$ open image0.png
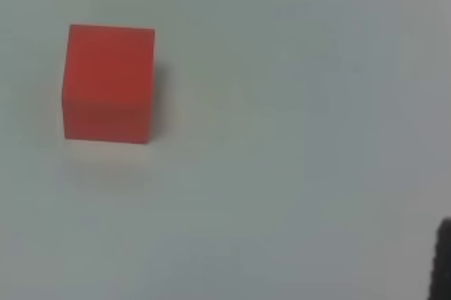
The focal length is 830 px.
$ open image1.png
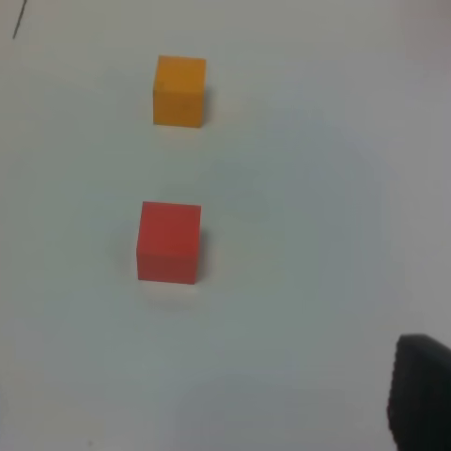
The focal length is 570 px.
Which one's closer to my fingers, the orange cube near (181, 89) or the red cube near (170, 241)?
the red cube
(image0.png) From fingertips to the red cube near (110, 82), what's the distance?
9.8in
